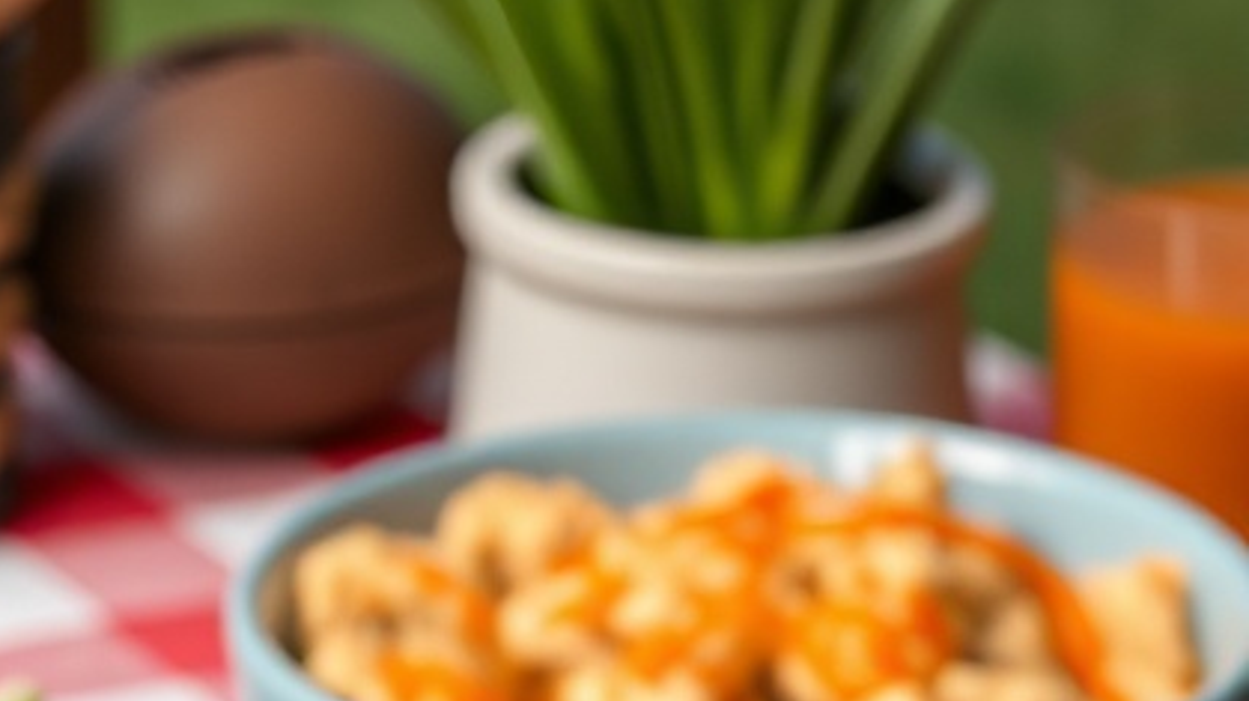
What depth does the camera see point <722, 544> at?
122.1 cm.

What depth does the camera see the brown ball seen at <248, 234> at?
151.2 cm.

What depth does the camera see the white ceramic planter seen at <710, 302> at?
134.6 cm.

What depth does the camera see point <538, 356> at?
137.7 cm.

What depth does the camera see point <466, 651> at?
120.9 cm.

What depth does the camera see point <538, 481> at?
129.0 cm.

